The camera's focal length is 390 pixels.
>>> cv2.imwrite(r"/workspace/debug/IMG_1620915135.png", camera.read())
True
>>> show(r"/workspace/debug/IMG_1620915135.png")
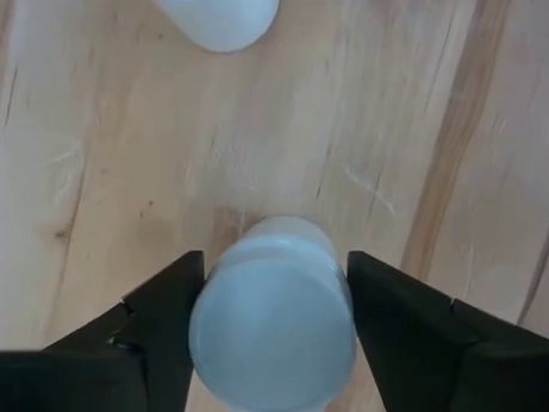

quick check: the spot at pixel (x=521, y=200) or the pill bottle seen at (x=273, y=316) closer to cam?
The pill bottle seen at (x=273, y=316).
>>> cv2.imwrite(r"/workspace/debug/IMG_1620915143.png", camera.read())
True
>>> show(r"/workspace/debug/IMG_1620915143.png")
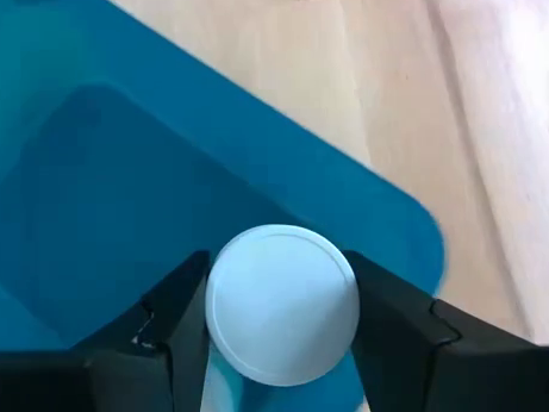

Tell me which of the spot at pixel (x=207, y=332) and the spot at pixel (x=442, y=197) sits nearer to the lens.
The spot at pixel (x=207, y=332).
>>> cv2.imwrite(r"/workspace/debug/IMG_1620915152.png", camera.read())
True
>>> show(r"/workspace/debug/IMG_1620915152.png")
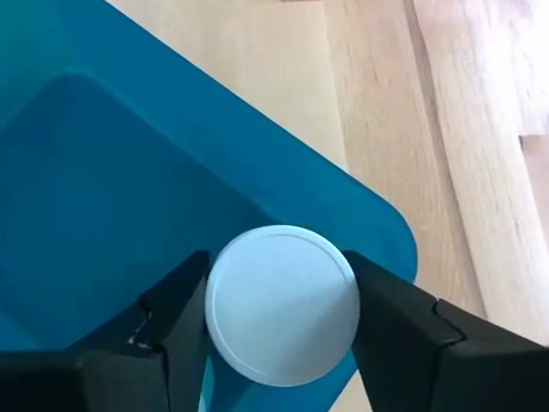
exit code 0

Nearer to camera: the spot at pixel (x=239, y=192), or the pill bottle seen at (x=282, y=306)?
The pill bottle seen at (x=282, y=306).
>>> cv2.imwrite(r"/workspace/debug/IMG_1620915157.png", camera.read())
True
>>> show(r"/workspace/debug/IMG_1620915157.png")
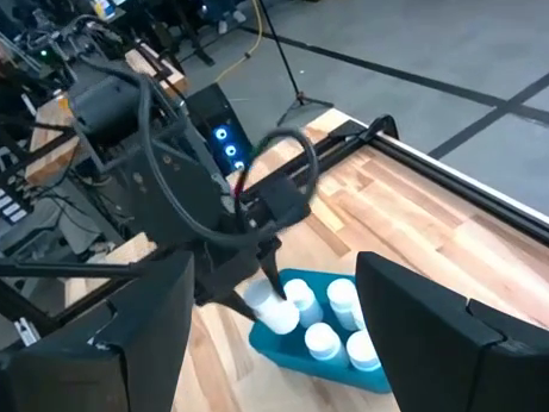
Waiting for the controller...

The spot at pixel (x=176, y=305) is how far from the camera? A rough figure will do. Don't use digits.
Eight centimetres.
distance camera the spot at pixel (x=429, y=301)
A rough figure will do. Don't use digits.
Eight centimetres.
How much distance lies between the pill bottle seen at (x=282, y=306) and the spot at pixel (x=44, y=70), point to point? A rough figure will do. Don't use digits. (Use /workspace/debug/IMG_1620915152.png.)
Seventeen centimetres.
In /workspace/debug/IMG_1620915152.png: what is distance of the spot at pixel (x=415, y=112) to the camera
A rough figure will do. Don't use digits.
Twenty centimetres.
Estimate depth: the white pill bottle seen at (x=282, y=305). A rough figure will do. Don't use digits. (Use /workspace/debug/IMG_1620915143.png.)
Nine centimetres.
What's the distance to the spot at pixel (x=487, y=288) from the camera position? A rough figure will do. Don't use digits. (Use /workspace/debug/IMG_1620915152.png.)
Eighteen centimetres.
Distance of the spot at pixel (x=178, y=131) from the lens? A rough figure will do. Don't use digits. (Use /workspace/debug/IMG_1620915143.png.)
Nineteen centimetres.
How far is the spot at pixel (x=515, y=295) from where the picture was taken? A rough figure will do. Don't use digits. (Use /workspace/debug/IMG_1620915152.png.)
Eighteen centimetres.
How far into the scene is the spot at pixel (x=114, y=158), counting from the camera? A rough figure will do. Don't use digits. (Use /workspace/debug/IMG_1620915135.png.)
Fifteen centimetres.
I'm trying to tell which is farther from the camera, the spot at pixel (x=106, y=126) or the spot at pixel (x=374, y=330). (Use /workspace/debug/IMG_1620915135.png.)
The spot at pixel (x=106, y=126).
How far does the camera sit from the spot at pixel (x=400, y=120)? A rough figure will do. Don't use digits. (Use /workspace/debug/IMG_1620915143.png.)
Nineteen centimetres.
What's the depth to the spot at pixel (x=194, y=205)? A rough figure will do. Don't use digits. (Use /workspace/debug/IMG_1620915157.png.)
Twenty-eight centimetres.
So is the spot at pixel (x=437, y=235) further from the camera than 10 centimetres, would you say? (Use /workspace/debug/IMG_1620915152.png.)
Yes.
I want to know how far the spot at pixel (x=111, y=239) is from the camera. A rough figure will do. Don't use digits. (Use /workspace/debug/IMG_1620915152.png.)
Seventeen centimetres.
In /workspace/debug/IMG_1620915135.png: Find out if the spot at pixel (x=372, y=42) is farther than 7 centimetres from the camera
Yes.
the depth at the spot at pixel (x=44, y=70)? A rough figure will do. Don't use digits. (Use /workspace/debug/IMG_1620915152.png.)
Eighteen centimetres.
